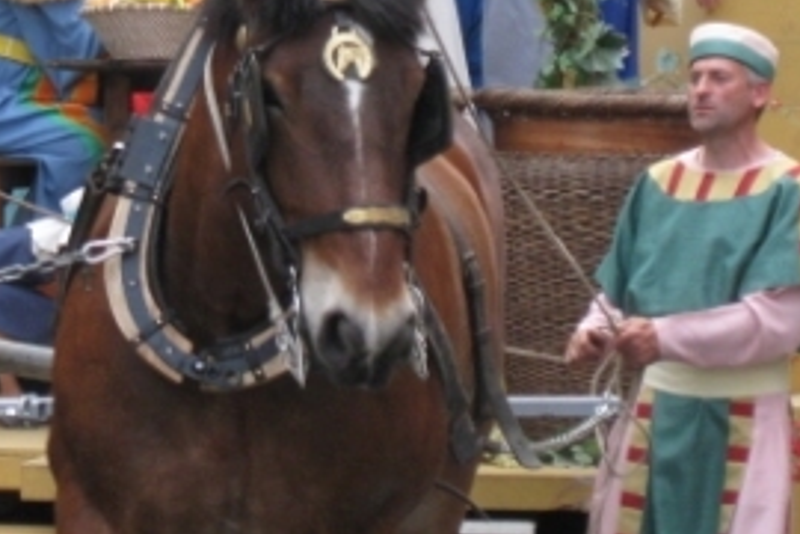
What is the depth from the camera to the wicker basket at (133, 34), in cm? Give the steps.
Edges: (83, 16), (196, 18)
Physical size across the line of sight ≈ 27.9 cm
Size in the image = √((196 - 83)² + (18 - 16)²) = 113 px
Focal length ≈ 5280 px
Distance = focal length × physical size / size in the image = 5280 × 27.9 / 113 = 1303.6 cm
